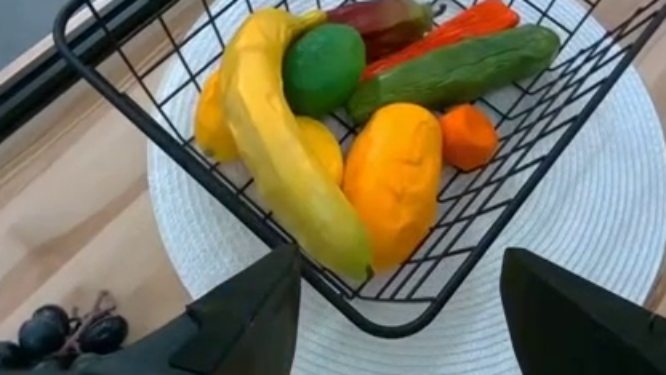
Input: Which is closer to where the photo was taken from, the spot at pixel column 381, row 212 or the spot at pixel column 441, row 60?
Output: The spot at pixel column 381, row 212.
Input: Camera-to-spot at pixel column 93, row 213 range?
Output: 0.34 metres.
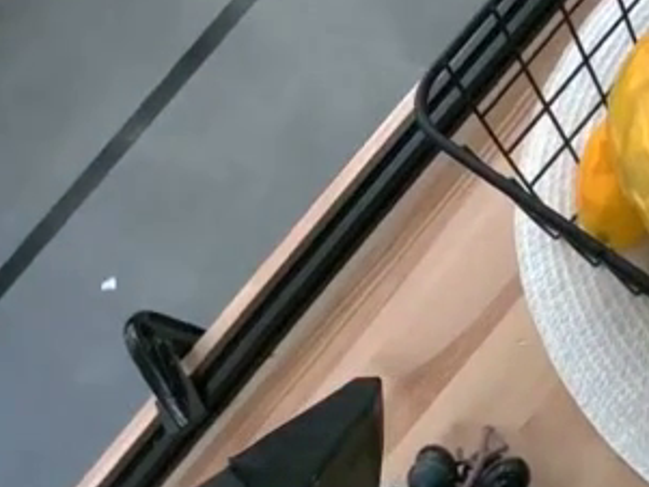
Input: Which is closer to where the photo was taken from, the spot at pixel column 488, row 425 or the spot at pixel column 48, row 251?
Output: The spot at pixel column 488, row 425.
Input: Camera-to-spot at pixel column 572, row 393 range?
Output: 0.31 metres.
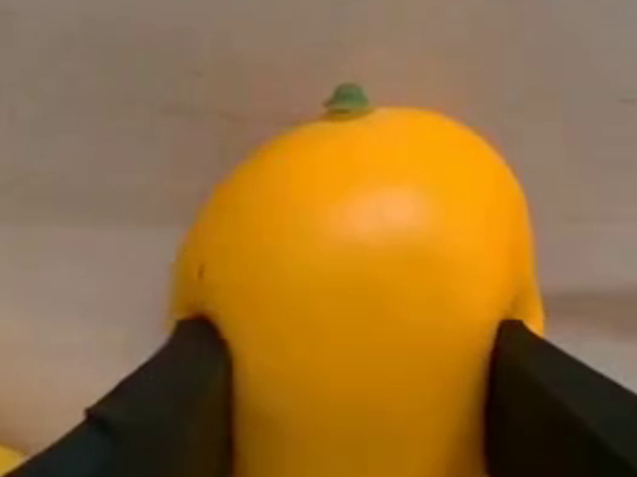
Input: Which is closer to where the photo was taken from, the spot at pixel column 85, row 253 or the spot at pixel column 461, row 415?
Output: The spot at pixel column 461, row 415.
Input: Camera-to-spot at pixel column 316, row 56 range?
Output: 0.11 metres.
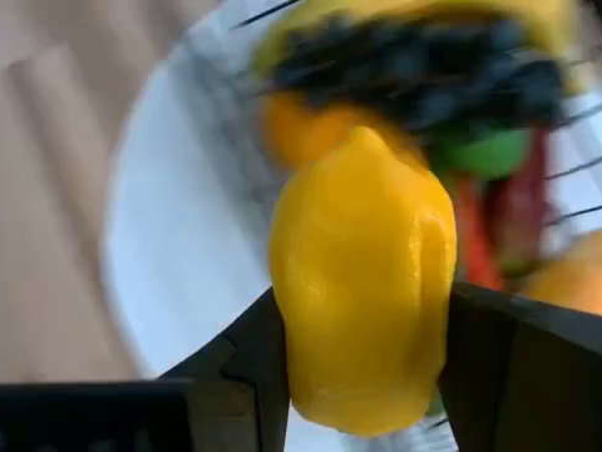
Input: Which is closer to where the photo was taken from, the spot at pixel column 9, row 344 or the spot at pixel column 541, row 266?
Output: The spot at pixel column 541, row 266.
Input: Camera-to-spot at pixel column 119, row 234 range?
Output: 0.28 metres.
